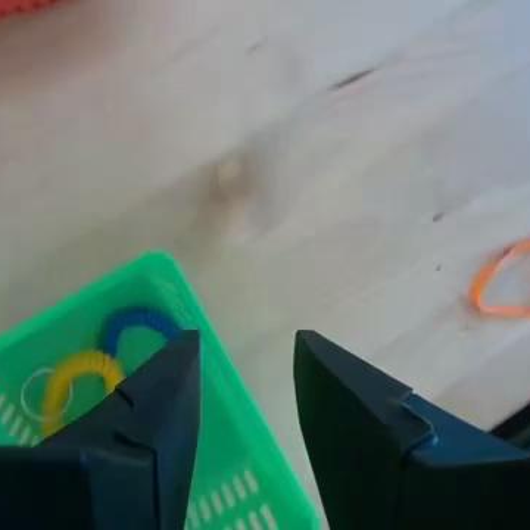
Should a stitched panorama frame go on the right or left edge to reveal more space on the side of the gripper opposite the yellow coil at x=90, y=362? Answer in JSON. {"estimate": "right"}
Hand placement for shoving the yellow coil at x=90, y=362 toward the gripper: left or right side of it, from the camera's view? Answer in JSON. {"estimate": "left"}
